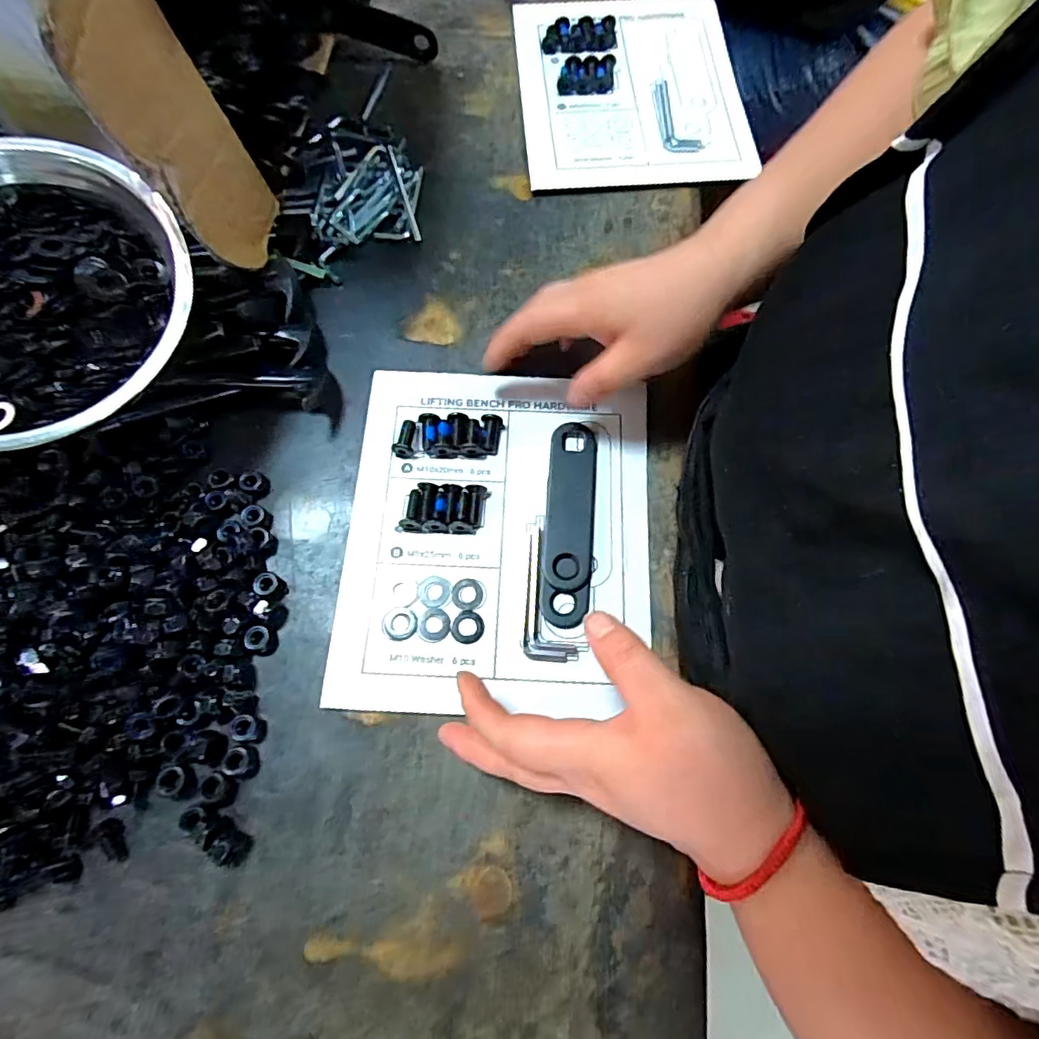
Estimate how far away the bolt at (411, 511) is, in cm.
34.8
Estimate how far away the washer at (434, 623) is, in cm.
32.7
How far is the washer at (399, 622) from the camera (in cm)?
32.7
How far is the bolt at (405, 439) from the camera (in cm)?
36.5
